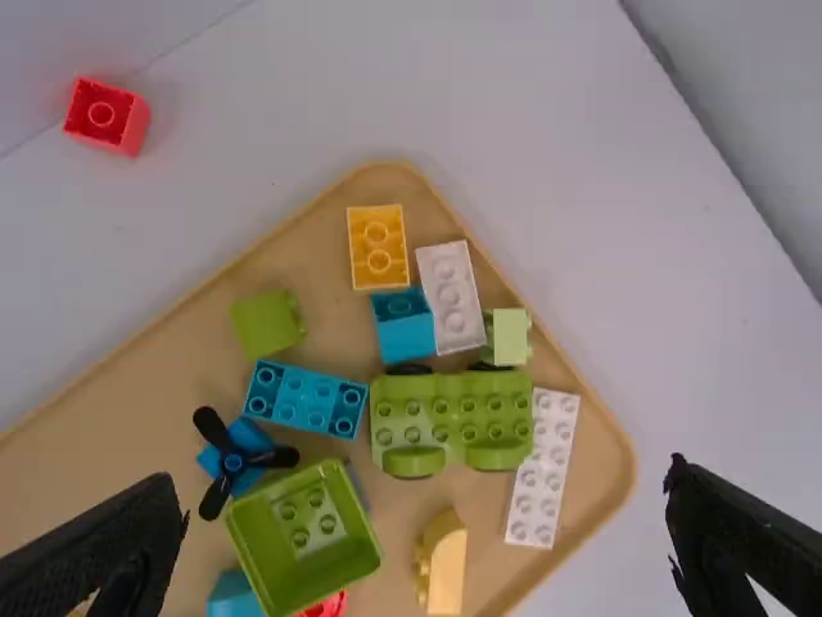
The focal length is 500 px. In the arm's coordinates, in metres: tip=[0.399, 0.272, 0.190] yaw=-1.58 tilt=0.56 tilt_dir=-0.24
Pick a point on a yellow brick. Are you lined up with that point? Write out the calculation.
Yellow brick: pixel (376, 246)
Spot straight below the gripper: (376, 402)
Offset right in the image ≈ 0.000 m
Offset up in the image ≈ 0.089 m
Image right, in the arm's axes = (cos(yaw), sin(yaw)) = (cos(-1.58), sin(-1.58)) = (-0.009, -1.000)
Image up, in the arm's axes = (-sin(yaw), cos(yaw)) = (1.000, -0.009)
Move = offset right × image right + offset up × image up = 0.000 × (-0.009, -1.000) + 0.089 × (1.000, -0.009) = (0.089, -0.001) m
Goal = tip + move = (0.399, 0.272) + (0.089, -0.001) = (0.488, 0.271) m
Length of the move = √(0.089² + (-0.001)²) = 0.089 m
Lined up (within 0.02 m)? 0.089 ≥ 0.02, so no
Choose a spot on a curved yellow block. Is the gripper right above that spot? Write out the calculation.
Curved yellow block: pixel (445, 566)
Spot straight below the gripper: (376, 402)
Offset right in the image ≈ 0.038 m
Offset up in the image ≈ -0.092 m
Image right, in the arm's axes = (cos(yaw), sin(yaw)) = (cos(-1.58), sin(-1.58)) = (-0.009, -1.000)
Image up, in the arm's axes = (-sin(yaw), cos(yaw)) = (1.000, -0.009)
Move = offset right × image right + offset up × image up = 0.038 × (-0.009, -1.000) + (-0.092) × (1.000, -0.009) = (-0.092, -0.037) m
Goal = tip + move = (0.399, 0.272) + (-0.092, -0.037) = (0.307, 0.235) m
Length of the move = √((-0.092)² + (-0.037)²) = 0.099 m
Lined up (within 0.02 m)? 0.099 ≥ 0.02, so no
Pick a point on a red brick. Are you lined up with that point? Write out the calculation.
Red brick: pixel (107, 116)
Spot straight below the gripper: (376, 402)
Offset right in the image ≈ -0.152 m
Offset up in the image ≈ 0.162 m
Image right, in the arm's axes = (cos(yaw), sin(yaw)) = (cos(-1.58), sin(-1.58)) = (-0.009, -1.000)
Image up, in the arm's axes = (-sin(yaw), cos(yaw)) = (1.000, -0.009)
Move = offset right × image right + offset up × image up = -0.152 × (-0.009, -1.000) + 0.162 × (1.000, -0.009) = (0.163, 0.151) m
Goal = tip + move = (0.399, 0.272) + (0.163, 0.151) = (0.562, 0.423) m
Length of the move = √(0.163² + 0.151²) = 0.222 m
Lined up (within 0.02 m)? 0.222 ≥ 0.02, so no
